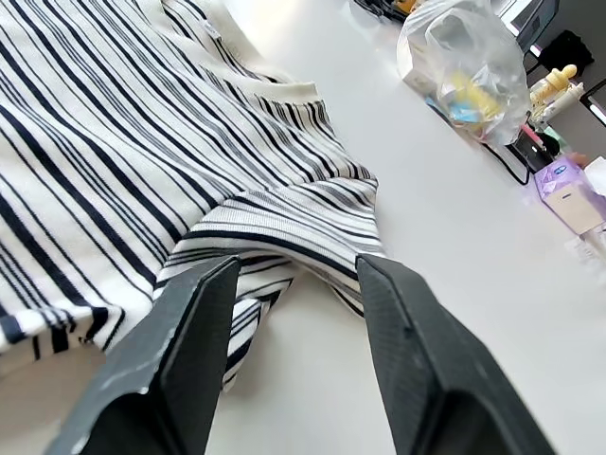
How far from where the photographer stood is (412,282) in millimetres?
73

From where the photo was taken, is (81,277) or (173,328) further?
(81,277)

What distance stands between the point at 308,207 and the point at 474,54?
19.52 inches

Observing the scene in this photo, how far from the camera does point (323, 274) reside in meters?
0.149

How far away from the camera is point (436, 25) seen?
42.6 centimetres

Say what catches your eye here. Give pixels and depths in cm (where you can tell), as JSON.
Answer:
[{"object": "clear plastic bag", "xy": [464, 57]}, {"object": "small box", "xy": [568, 190], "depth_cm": 49.5}]

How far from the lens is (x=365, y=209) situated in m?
0.201

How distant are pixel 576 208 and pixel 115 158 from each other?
2.215ft

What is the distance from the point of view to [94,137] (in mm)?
131

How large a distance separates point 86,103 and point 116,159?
45mm

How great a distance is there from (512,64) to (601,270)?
1.213 ft

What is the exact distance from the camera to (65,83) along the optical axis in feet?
0.476

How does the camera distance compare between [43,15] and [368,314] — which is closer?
[368,314]

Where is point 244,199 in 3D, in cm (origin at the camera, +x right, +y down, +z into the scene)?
(-2.9, -2.3, 14.5)

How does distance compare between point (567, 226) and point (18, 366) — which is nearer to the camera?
point (18, 366)

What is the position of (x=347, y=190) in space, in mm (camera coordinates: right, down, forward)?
(32, -37, 198)

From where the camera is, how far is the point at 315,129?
236mm

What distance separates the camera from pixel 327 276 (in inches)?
5.91
